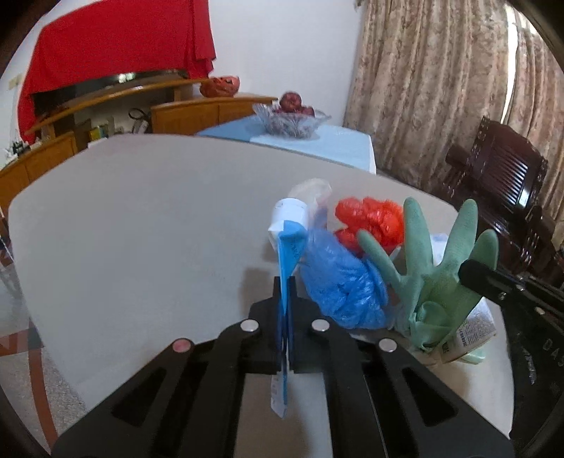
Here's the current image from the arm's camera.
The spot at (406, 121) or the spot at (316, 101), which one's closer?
The spot at (406, 121) is in front.
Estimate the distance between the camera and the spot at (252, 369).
7 cm from the camera.
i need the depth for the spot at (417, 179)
I'd say 182 cm.
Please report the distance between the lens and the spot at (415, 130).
166 cm, roughly.
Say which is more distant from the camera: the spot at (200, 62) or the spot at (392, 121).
The spot at (392, 121) is more distant.
